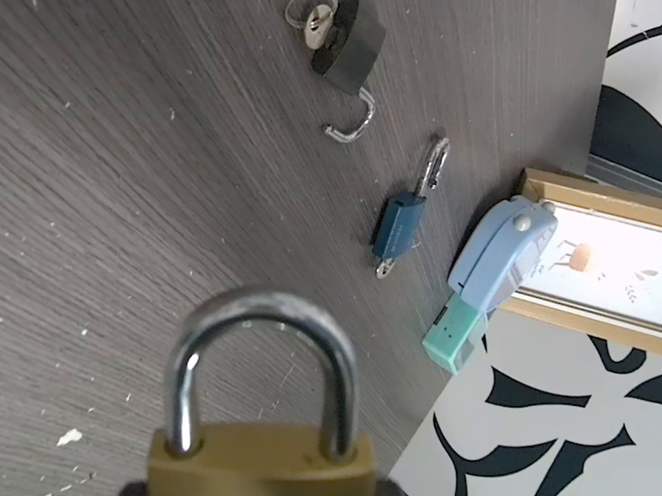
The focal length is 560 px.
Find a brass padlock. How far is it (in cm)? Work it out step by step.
Position in the image: (259, 489)
Edge pixels: (156, 433), (374, 464)
Size in pixels = √((374 − 156)² + (464 − 433)²) = 220 px
Real size ≈ 3.4 cm
Depth = focal length × real size ÷ size in pixels = 560 × 3.4 ÷ 220 = 8.7 cm
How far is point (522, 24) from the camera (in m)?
0.386
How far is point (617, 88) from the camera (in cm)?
66.1
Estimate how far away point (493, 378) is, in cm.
71.7
